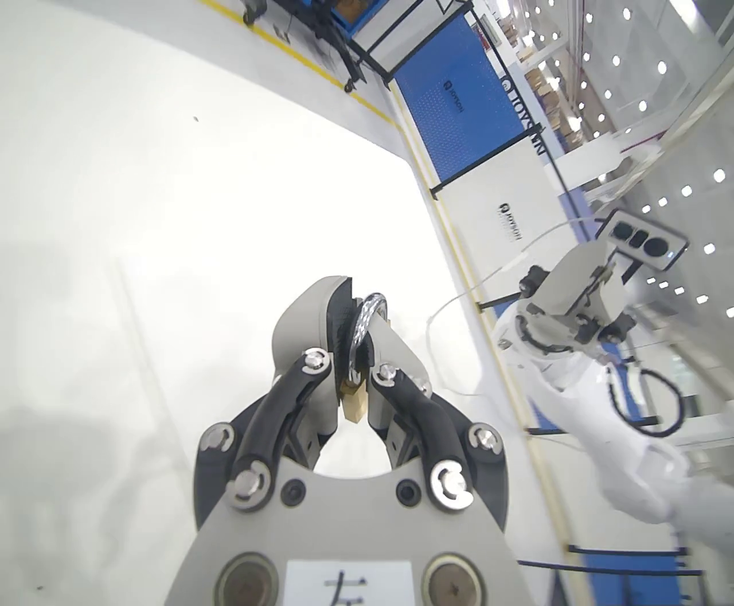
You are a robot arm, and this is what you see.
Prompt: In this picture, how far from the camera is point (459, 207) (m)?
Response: approximately 3.078 m

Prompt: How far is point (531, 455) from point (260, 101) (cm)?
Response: approximately 397.9 cm

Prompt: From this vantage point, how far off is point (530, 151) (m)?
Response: approximately 2.549 m

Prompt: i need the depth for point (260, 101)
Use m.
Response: approximately 0.340 m

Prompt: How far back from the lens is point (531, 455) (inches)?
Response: approximately 119.5 in

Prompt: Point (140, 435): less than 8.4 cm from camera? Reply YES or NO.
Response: NO

